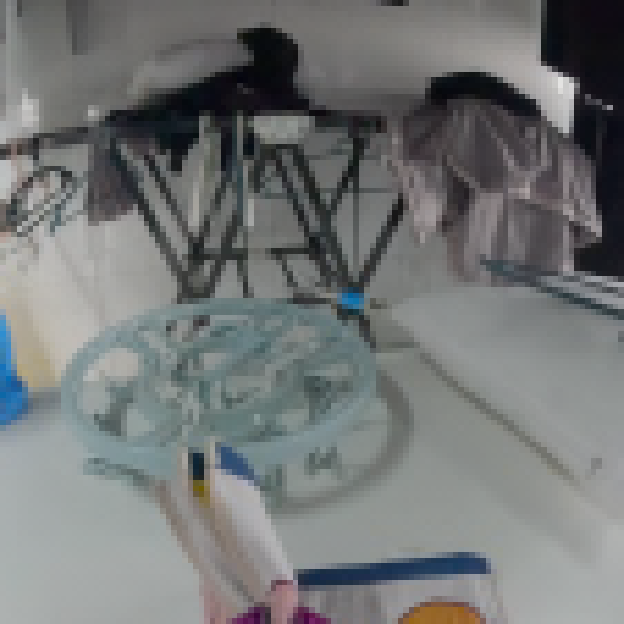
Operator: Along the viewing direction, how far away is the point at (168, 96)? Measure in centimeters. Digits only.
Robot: 105.9
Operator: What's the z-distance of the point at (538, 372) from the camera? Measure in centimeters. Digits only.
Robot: 40.0
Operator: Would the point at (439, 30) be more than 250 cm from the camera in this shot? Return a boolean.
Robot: false
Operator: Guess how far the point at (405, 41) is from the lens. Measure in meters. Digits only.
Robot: 1.370
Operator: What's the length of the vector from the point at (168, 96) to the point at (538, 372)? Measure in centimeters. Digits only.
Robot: 103.3
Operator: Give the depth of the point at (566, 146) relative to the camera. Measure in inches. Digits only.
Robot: 40.5
